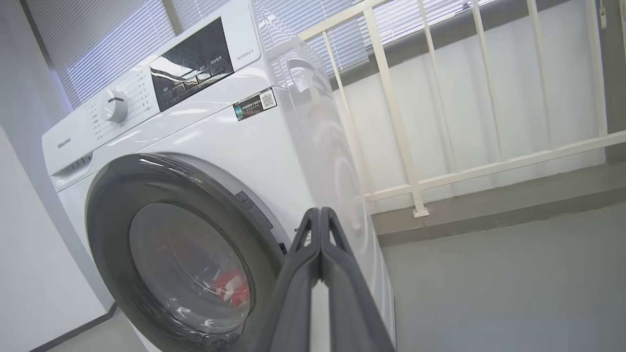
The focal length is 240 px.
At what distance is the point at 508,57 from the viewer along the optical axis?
970 mm

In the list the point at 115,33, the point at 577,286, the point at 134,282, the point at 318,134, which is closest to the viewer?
the point at 318,134

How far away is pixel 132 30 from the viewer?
4.555ft

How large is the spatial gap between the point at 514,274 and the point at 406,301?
362 mm

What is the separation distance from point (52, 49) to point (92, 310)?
184.2 centimetres

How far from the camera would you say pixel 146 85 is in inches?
14.23

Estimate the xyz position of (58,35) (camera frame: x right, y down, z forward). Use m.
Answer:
(-1.743, -1.105, 1.544)

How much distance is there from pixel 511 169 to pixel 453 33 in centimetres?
71.4

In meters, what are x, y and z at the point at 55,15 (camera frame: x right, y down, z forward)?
(-1.731, -1.224, 1.496)

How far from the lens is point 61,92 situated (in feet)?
5.343

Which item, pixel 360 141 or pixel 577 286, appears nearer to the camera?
pixel 577 286

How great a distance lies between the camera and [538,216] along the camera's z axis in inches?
37.80

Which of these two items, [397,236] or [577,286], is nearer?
[577,286]

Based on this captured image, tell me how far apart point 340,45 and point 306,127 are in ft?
3.490

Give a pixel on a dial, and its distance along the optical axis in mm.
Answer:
(113, 106), 365 mm

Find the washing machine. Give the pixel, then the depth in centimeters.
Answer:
[234, 161], 36.3 centimeters

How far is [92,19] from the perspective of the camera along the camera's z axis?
143.9cm

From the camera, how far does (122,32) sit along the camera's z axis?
141.0 cm

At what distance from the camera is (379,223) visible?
1.323 m
